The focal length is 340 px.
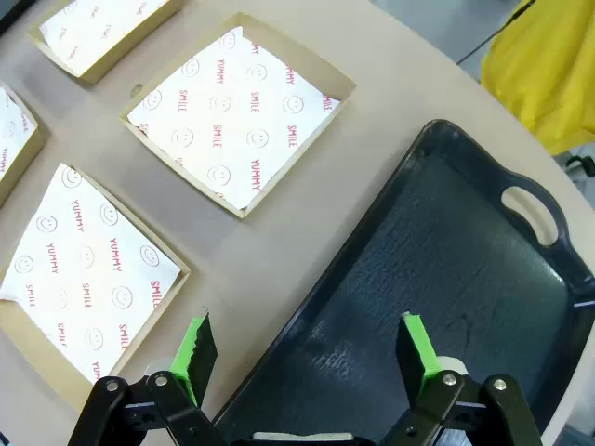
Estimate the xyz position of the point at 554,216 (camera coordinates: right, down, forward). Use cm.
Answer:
(25.1, -1.4, 26.4)

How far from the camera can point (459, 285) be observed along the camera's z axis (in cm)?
26.5

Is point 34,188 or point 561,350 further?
point 561,350

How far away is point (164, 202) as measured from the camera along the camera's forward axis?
0.250 m

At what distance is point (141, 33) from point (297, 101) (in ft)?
0.553

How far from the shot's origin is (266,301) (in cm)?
24.8

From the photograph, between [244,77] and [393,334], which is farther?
[244,77]

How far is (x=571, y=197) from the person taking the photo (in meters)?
0.312

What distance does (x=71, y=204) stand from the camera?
223mm

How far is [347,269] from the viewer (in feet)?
0.824

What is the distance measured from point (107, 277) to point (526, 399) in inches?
15.97

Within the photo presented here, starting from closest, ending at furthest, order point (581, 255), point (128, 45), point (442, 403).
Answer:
point (442, 403), point (128, 45), point (581, 255)

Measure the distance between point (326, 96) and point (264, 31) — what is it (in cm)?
8.4

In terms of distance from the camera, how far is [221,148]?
0.861ft

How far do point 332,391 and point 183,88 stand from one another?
27.8cm

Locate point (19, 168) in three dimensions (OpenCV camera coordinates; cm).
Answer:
(-24.8, -5.5, 22.3)

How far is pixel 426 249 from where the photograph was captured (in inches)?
10.47

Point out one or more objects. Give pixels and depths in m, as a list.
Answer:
- boxes (233, 115): 0.269 m
